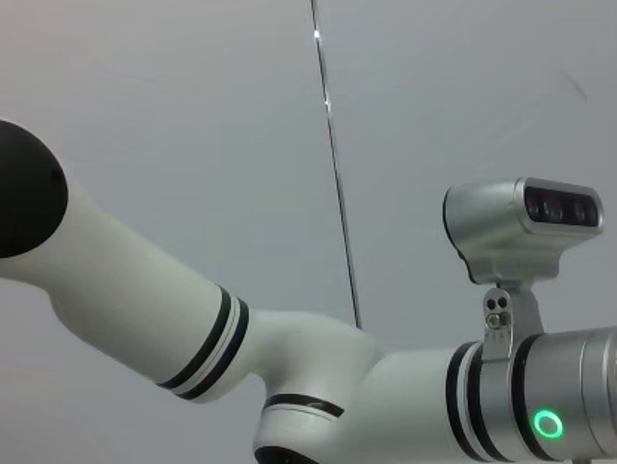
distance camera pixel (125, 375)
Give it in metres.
Around 0.769 meters.
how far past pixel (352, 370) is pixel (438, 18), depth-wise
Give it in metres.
Around 0.361 meters.
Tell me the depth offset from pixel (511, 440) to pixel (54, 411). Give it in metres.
Around 0.338 meters.
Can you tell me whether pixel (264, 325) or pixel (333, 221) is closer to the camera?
Pixel (264, 325).
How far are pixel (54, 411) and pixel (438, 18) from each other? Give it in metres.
Around 0.489 meters.
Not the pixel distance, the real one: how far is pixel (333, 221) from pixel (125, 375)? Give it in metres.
Around 0.223 meters.
